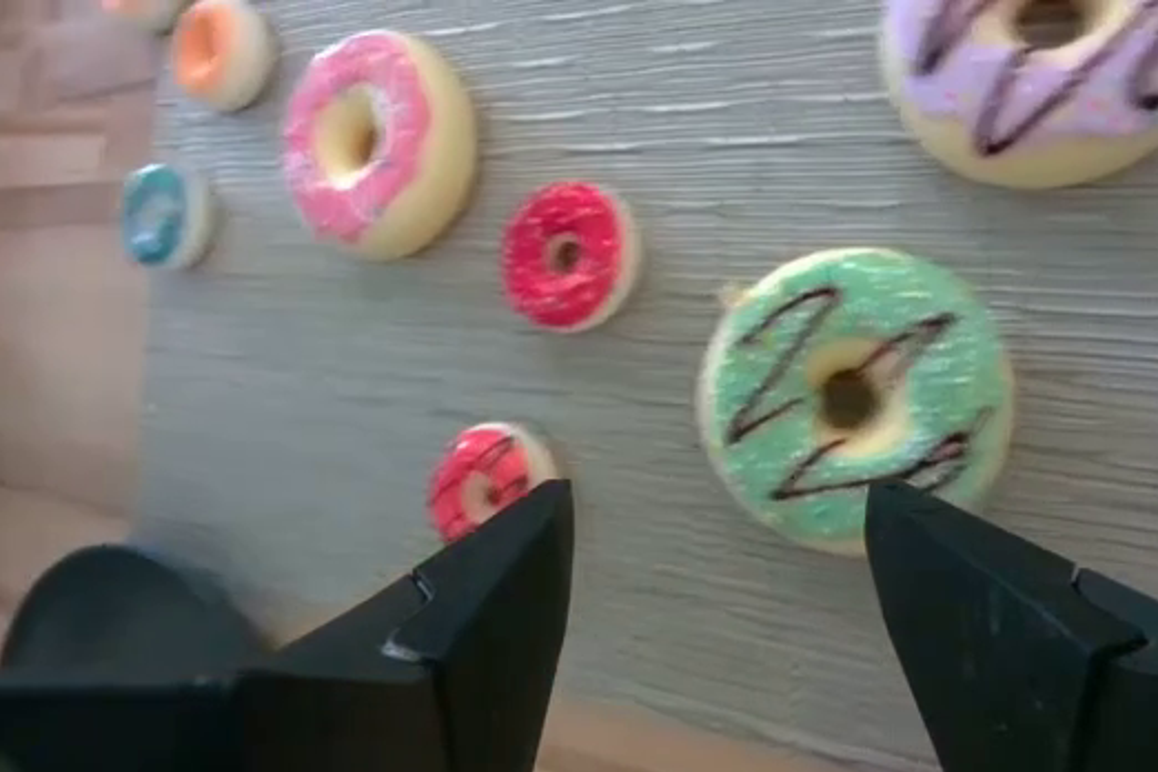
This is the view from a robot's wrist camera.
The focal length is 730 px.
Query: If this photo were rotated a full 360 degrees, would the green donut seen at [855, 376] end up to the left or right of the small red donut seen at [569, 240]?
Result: Right
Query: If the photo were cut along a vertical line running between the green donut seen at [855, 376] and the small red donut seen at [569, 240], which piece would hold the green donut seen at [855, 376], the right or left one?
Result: Right
